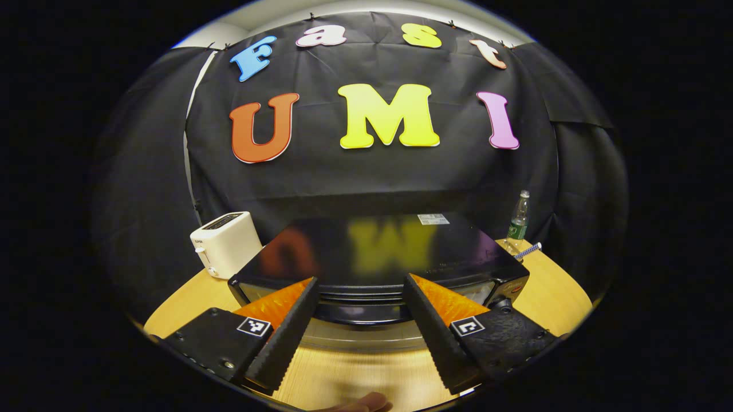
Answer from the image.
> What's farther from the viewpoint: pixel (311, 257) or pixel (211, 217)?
Pixel (211, 217)
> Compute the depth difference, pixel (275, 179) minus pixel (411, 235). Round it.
37 cm
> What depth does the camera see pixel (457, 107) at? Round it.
53 cm
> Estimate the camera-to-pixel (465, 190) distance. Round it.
62 cm
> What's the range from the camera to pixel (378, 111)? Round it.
57 cm
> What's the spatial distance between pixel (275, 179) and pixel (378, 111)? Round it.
48 cm
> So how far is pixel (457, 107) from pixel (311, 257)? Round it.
74 cm
